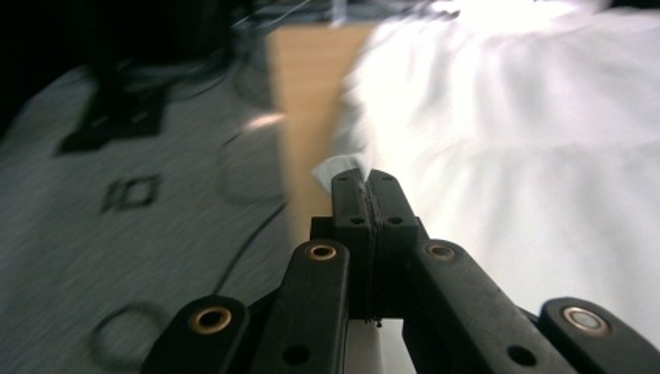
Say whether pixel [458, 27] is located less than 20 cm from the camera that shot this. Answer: no
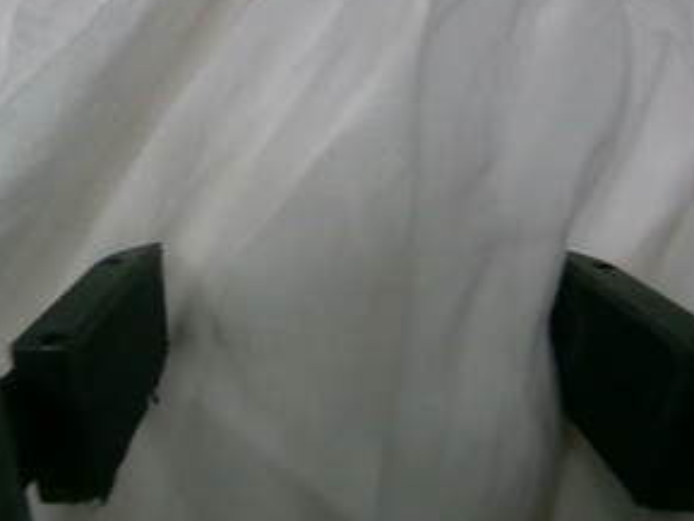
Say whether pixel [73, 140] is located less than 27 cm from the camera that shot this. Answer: yes
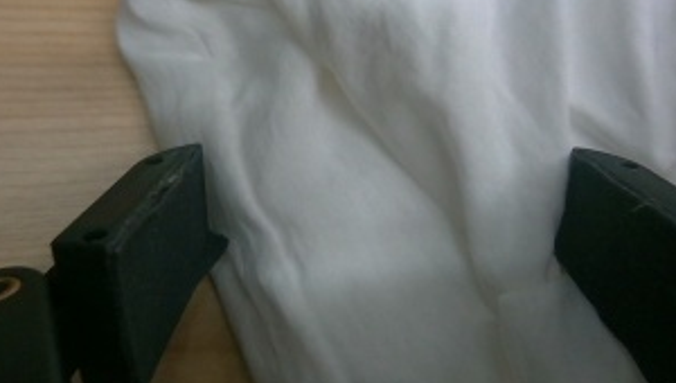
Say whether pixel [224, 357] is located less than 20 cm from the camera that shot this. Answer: yes
